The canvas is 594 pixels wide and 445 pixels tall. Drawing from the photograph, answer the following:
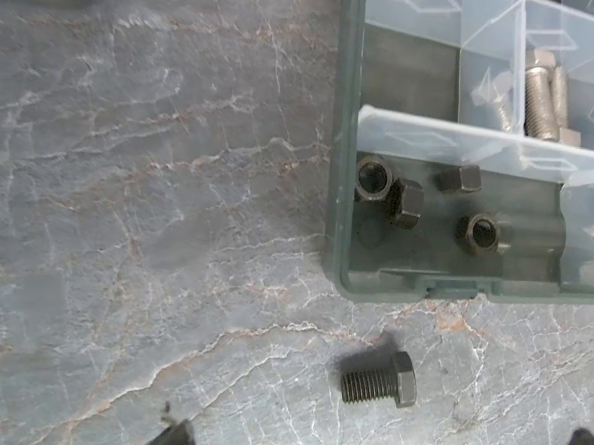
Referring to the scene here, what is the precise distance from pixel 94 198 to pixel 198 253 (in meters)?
0.045

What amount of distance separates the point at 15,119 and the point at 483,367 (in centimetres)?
23.6

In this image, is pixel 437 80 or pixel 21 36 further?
pixel 437 80

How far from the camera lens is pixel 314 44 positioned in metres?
0.208

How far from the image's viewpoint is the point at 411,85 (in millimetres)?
214

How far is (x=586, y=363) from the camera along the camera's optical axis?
8.72 inches

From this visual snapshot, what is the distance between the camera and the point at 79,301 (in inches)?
7.33

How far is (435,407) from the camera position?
8.10 inches

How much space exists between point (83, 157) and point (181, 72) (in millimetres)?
52

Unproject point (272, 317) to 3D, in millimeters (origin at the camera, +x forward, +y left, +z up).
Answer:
(197, 9, -40)

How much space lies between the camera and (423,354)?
206 millimetres

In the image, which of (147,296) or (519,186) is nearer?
(147,296)

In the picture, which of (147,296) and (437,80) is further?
(437,80)

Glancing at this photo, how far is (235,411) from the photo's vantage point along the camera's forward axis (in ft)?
0.630

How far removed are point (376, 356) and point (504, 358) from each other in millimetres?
75

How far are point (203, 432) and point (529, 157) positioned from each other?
0.186 metres

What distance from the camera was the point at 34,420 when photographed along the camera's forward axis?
0.182 meters

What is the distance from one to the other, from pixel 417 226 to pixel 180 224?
111 mm

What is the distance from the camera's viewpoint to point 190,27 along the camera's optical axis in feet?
0.654

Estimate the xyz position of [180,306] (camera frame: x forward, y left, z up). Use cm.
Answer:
(19.1, 4.7, -3.3)

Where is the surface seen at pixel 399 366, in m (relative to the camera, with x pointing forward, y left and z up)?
(0.191, -0.049, -0.063)
